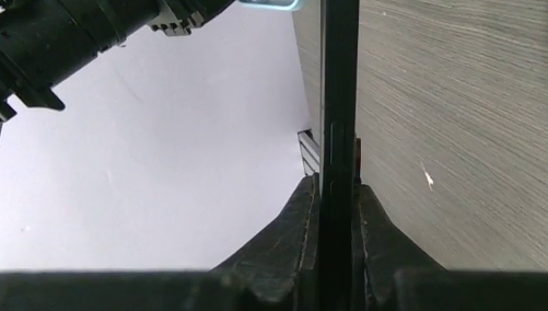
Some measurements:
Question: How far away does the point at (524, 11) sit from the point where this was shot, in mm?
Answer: 198

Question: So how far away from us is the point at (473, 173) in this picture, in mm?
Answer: 282

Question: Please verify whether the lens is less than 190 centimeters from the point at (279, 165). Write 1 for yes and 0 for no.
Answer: 1

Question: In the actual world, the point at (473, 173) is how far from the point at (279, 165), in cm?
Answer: 50.3

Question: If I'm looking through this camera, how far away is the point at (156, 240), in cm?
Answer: 76.7

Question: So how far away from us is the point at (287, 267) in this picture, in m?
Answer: 0.083

